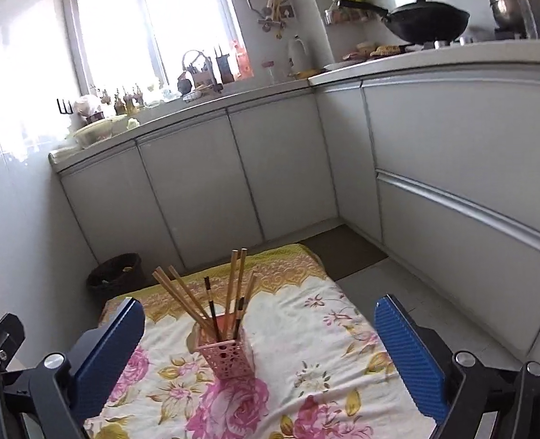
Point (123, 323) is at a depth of 3.6 inches.
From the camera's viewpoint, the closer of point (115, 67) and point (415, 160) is point (415, 160).
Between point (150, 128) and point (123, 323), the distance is 45.2 inches.
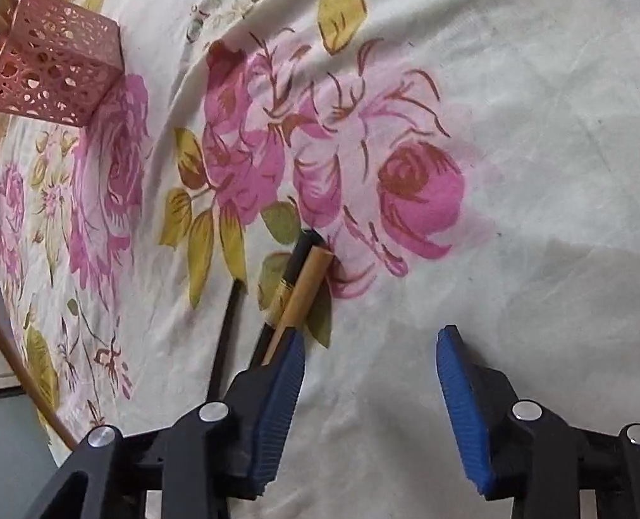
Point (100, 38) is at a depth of 9.0 inches.
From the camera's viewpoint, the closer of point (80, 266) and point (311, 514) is point (311, 514).
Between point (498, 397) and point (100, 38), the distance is 12.9 inches.
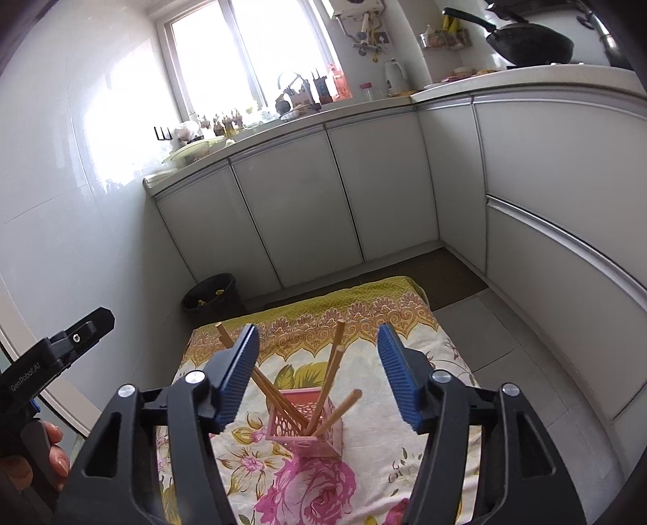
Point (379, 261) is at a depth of 46.3 inches.
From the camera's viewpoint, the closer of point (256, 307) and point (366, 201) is point (366, 201).
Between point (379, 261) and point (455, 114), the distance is 29.6 inches.
